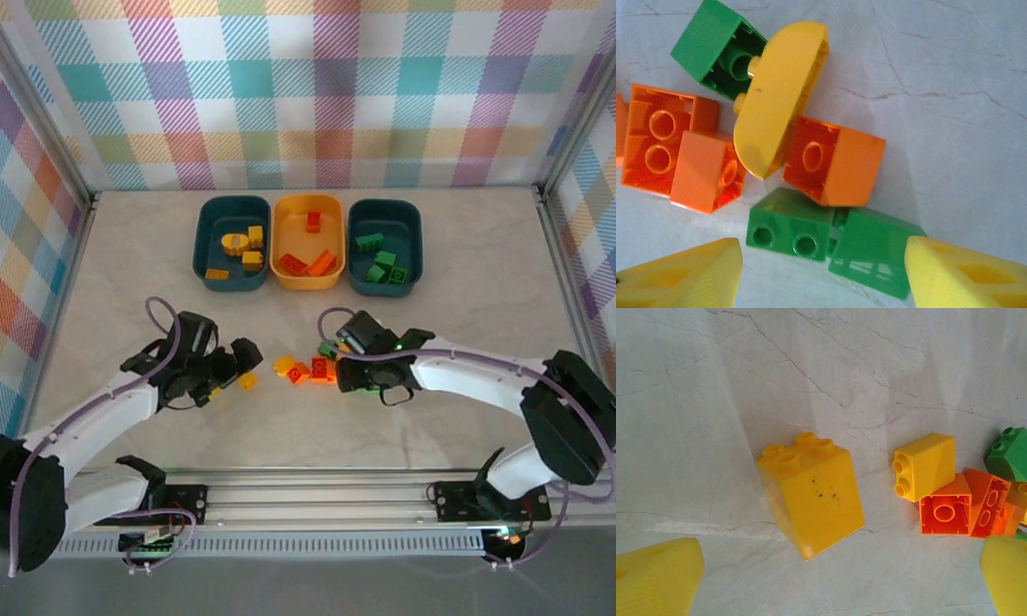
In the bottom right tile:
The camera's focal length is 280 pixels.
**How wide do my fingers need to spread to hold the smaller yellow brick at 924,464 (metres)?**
Around 0.042 metres, I'd say.

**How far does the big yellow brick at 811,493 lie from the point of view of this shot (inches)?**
It's roughly 4.2 inches from the lens.

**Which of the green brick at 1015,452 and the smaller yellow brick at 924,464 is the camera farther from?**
That's the green brick.

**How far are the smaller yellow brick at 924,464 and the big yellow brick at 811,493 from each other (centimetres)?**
Approximately 8.4 centimetres.

